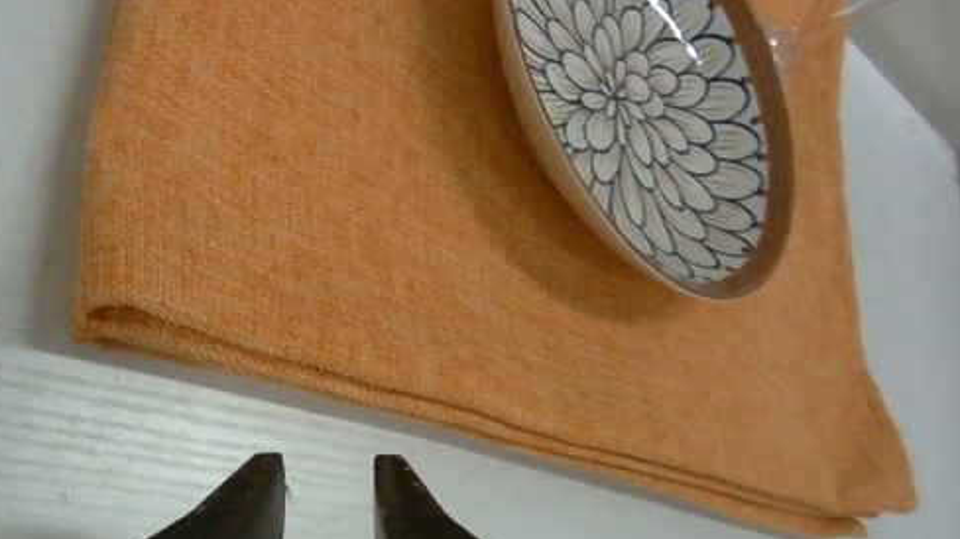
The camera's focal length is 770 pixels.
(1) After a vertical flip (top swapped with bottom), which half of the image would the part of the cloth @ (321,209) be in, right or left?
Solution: Left.
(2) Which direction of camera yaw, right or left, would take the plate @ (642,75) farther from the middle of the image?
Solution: Left.
